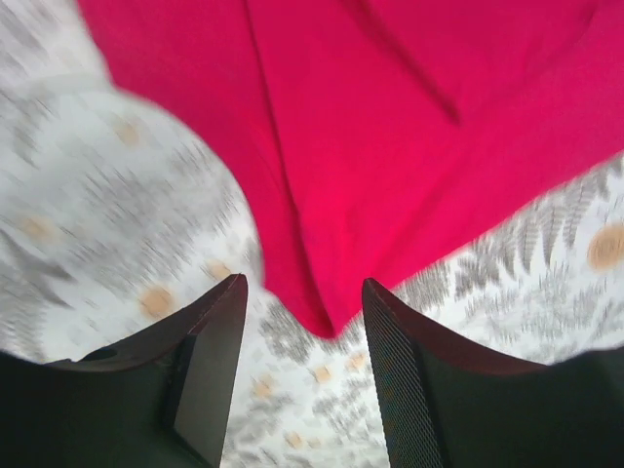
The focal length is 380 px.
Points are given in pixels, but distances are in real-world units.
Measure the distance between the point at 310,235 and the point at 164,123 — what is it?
0.351ft

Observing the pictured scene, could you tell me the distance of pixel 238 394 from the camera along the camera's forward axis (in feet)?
0.939

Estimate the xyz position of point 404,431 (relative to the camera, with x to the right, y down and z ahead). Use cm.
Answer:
(2.2, 4.2, 8.3)

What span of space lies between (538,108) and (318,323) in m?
0.204

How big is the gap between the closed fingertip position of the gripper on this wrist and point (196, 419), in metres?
0.072

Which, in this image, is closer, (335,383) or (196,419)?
(196,419)

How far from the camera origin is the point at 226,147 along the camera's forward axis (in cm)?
21.9

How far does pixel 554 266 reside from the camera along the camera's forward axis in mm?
303

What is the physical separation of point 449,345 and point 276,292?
0.185 m

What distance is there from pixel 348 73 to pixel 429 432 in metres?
0.195

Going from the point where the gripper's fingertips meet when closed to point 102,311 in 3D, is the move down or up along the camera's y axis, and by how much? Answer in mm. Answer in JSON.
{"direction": "down", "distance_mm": 29}

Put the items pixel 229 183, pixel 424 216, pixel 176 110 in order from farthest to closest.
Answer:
pixel 424 216 > pixel 229 183 > pixel 176 110

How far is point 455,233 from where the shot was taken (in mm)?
266

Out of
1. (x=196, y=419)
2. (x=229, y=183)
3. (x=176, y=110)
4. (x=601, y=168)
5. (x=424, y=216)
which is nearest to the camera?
(x=196, y=419)

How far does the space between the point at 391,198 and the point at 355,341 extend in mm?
115

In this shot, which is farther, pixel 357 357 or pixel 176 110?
pixel 357 357

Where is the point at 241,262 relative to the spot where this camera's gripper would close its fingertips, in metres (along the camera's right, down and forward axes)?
(-0.039, -0.002, 0.099)

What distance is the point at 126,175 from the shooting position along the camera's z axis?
0.704 feet

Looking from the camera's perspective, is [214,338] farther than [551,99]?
No

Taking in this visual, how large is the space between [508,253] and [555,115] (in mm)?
102

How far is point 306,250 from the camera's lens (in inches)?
9.71

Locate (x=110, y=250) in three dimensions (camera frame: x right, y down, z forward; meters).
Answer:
(-0.116, 0.008, 0.228)

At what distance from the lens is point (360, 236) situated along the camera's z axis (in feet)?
0.823

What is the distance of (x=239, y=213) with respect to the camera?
0.236m

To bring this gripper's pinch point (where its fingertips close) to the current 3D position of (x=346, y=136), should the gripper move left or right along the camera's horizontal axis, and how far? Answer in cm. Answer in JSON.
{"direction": "right", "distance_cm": 2.6}

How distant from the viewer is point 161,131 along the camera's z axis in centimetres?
21.0

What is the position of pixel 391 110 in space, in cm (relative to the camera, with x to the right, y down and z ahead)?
(5.2, -7.5, 22.7)
